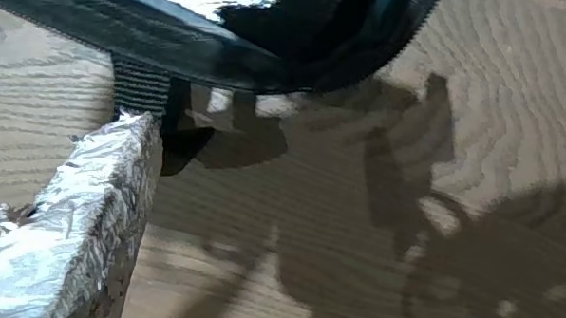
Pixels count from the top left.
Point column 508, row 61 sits 38 centimeters from the camera.
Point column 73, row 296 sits 8 centimeters from the camera.
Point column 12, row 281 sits 8 centimeters from the camera.
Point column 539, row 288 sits 42 centimeters from the camera.
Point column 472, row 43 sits 38 centimeters from the camera.
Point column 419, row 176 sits 40 centimeters from the camera.
